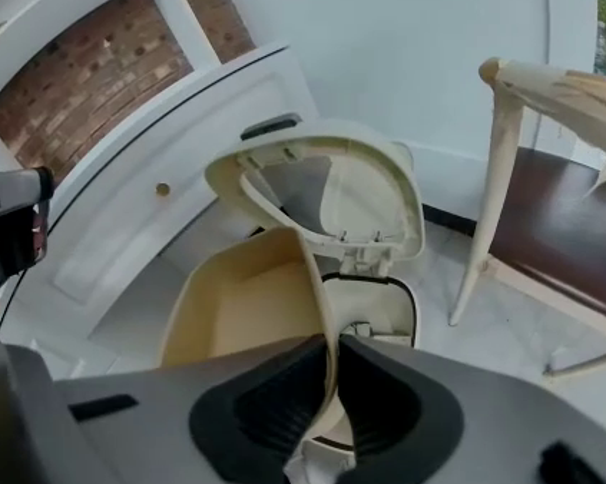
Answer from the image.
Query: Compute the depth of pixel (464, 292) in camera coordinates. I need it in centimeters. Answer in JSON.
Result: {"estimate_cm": 37.9}
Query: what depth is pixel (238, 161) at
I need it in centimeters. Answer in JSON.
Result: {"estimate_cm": 18.3}
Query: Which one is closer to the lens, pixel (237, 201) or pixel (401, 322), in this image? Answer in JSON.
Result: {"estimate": "pixel (237, 201)"}
